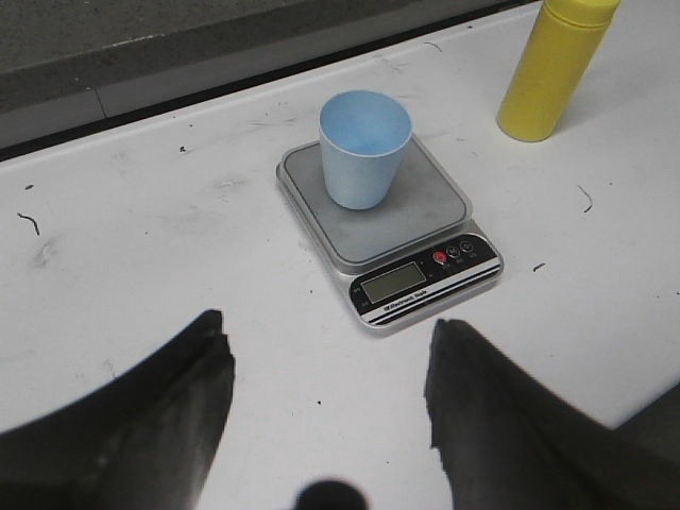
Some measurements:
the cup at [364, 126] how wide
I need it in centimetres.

6.6 centimetres.

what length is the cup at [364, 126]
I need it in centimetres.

9.9 centimetres.

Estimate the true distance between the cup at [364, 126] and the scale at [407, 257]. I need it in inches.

4.7 inches.

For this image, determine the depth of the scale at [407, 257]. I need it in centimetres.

45.6 centimetres.

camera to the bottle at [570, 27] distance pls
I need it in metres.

0.467 metres.

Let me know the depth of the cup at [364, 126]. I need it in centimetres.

45.5 centimetres.

